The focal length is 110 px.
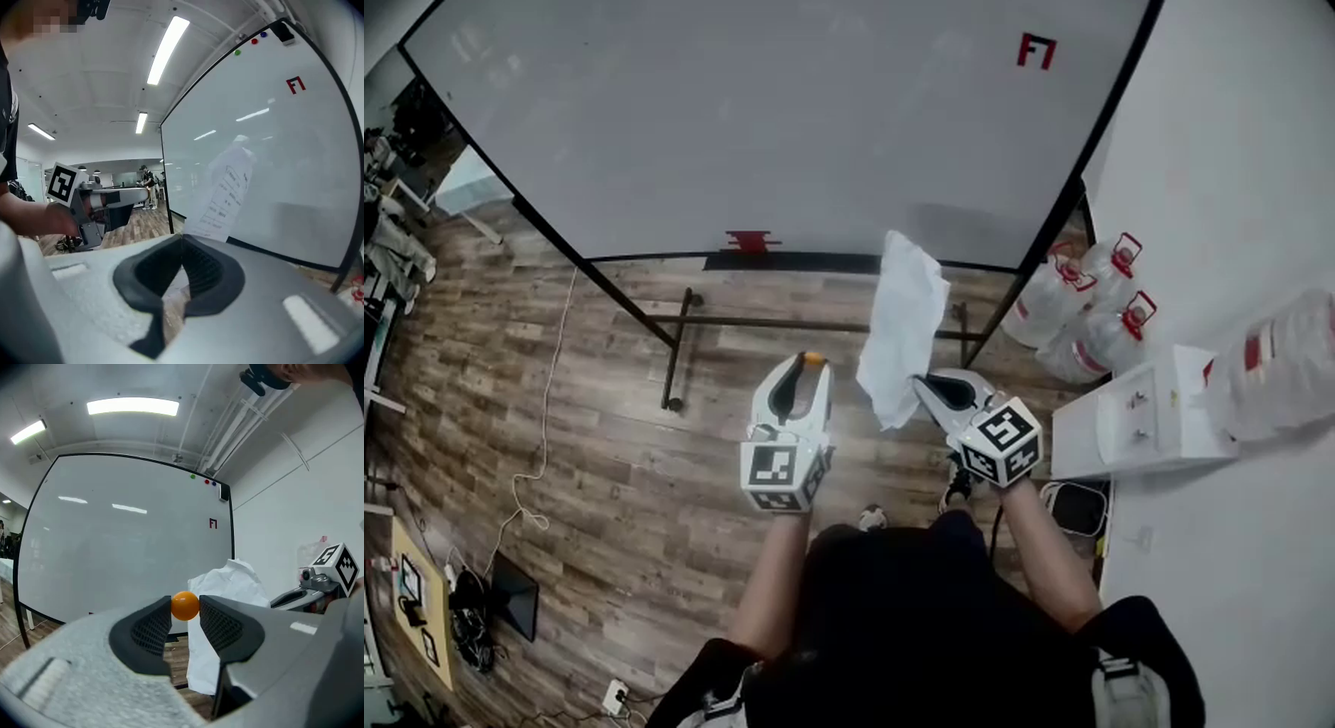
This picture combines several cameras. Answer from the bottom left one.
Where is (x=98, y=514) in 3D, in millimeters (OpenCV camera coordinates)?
(-368, -135, 396)

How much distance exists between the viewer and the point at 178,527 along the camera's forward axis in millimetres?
504

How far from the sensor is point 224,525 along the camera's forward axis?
1.953ft

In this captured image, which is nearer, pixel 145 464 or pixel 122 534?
pixel 122 534

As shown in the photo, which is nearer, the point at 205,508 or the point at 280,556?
the point at 205,508

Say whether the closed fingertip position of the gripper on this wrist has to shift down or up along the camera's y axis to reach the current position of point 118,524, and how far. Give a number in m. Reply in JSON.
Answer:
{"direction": "up", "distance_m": 0.145}

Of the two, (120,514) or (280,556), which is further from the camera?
(280,556)

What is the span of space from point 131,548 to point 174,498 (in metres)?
0.321

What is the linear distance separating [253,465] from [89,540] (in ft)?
6.912

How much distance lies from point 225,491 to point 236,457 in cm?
189.6

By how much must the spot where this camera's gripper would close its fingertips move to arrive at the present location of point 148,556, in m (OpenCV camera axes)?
(-0.151, -0.005, 0.331)

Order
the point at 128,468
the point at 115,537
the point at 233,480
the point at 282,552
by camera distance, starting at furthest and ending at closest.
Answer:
1. the point at 233,480
2. the point at 282,552
3. the point at 128,468
4. the point at 115,537

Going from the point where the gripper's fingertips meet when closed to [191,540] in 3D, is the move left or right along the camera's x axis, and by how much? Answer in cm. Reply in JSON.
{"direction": "right", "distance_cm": 3.4}

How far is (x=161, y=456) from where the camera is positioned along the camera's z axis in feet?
6.520

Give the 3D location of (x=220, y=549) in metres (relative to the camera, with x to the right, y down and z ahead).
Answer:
(0.210, 0.018, 0.560)

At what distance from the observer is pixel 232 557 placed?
0.577 meters

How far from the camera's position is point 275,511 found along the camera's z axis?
946 millimetres

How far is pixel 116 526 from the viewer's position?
1.366 ft

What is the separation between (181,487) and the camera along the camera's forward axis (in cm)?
54.5

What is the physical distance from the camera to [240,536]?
1503mm

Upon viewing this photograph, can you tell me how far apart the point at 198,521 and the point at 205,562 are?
21.5 centimetres

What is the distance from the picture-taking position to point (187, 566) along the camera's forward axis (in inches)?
19.08

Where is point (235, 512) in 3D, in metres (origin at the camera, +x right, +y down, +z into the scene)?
(0.910, -0.563, 1.657)

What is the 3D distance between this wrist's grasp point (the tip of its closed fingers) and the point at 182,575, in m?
0.369

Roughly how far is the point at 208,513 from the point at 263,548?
0.997 metres

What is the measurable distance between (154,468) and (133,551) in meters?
0.462

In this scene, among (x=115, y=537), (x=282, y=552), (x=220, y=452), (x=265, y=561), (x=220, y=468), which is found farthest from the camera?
(x=220, y=468)
